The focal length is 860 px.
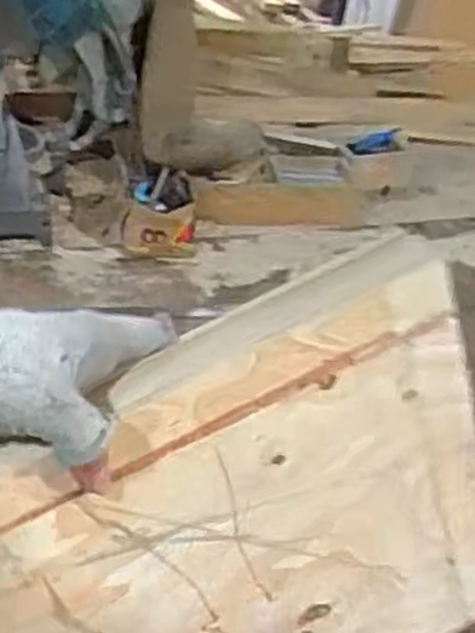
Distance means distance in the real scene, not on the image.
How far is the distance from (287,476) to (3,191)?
2.931 feet

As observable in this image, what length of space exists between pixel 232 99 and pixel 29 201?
1.450 feet

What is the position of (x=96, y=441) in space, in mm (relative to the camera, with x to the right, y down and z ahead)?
(-69, 61, 410)

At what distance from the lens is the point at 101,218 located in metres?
1.32

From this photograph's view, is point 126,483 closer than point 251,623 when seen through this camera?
Yes

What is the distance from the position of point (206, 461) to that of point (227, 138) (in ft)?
3.15

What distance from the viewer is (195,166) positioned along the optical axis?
53.12 inches

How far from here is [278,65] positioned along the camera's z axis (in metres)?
1.58

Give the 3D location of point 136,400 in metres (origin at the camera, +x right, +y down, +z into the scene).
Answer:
(-0.052, 0.043, 0.438)

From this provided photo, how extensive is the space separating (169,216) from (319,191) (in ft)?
0.79

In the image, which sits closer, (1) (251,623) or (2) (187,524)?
(2) (187,524)

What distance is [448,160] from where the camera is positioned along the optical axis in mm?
1457

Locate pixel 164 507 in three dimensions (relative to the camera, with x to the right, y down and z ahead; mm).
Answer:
(-40, 106, 465)

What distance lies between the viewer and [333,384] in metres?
0.47

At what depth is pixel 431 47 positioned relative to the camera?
177.7 cm

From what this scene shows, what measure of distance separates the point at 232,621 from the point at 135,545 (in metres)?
0.10

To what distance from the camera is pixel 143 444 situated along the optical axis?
442mm

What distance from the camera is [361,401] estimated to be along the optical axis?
0.48 metres

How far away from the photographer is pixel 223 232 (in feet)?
4.40

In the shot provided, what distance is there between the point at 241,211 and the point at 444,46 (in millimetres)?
671
